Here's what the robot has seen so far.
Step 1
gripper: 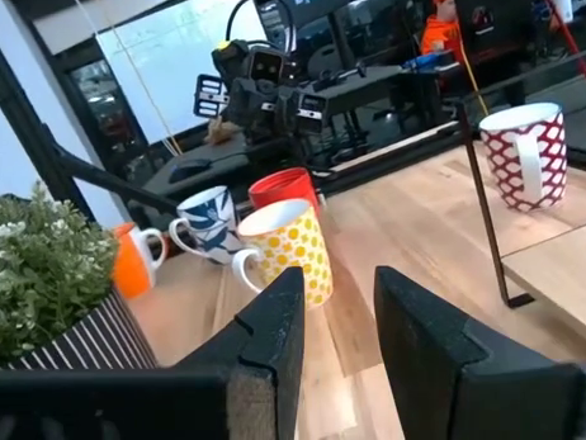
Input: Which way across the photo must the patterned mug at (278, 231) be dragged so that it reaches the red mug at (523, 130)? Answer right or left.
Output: Right.
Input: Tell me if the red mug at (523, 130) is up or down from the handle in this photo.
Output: Up.
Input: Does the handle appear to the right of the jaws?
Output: No.
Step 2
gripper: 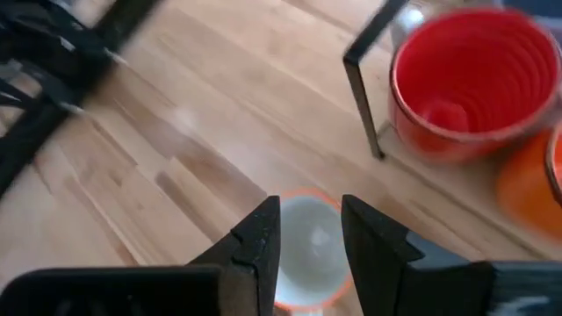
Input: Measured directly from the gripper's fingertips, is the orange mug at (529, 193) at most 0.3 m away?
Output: Yes.
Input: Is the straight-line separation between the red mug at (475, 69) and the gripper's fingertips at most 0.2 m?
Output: Yes.
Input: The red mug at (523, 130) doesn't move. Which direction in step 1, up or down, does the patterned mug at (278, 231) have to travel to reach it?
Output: Up.
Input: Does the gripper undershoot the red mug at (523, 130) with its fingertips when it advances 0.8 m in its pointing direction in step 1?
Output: No.
